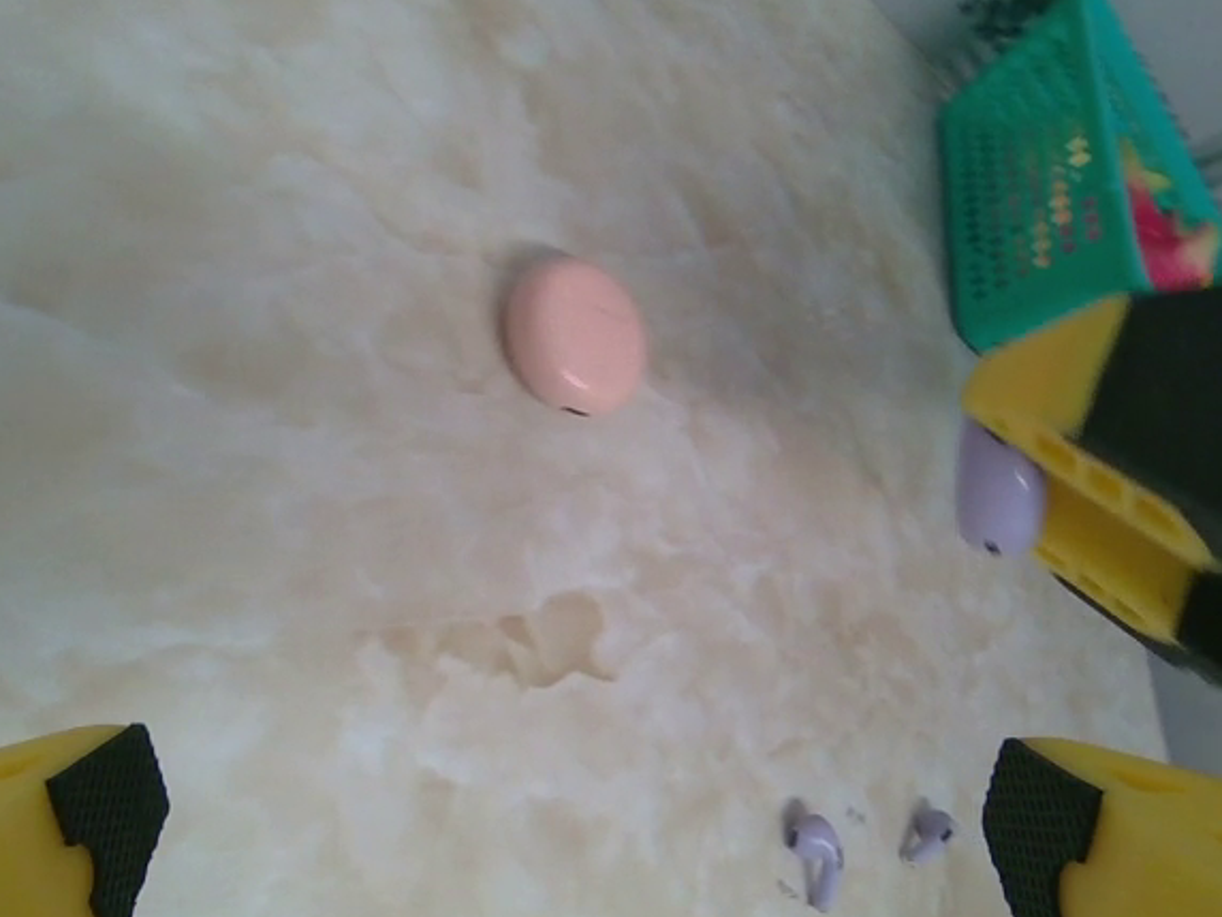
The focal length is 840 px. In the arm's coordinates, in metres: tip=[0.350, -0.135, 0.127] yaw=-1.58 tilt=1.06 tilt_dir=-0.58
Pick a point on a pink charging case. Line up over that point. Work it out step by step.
Pink charging case: pixel (573, 323)
Where the gripper would land: (191, 781)
Offset right in the image ≈ 0.082 m
Offset up in the image ≈ 0.129 m
Image right, in the arm's axes = (cos(yaw), sin(yaw)) = (cos(-1.58), sin(-1.58)) = (-0.009, -1.000)
Image up, in the arm's axes = (-sin(yaw), cos(yaw)) = (1.000, -0.009)
Move = offset right × image right + offset up × image up = 0.082 × (-0.009, -1.000) + 0.129 × (1.000, -0.009) = (0.128, -0.083) m
Goal = tip + move = (0.350, -0.135) + (0.128, -0.083) = (0.478, -0.218) m
Distance to move = √(0.128² + (-0.083)²) = 0.153 m
Lined up already (within 0.02 m)? 0.153 ≥ 0.02, so no
